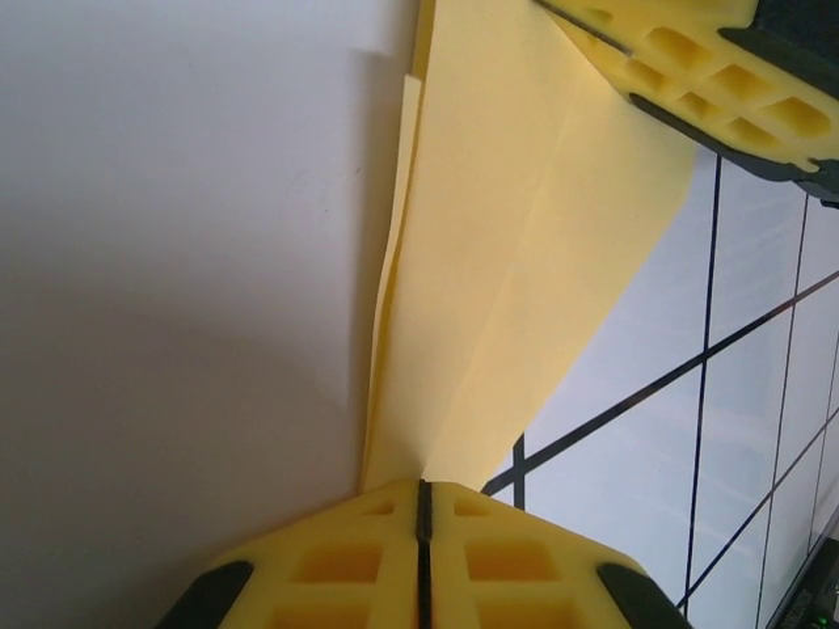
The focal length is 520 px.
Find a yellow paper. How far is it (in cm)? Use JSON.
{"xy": [546, 189], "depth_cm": 10.7}
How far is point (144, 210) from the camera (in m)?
0.06
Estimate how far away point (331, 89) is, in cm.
7.3
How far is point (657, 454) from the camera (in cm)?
16.4
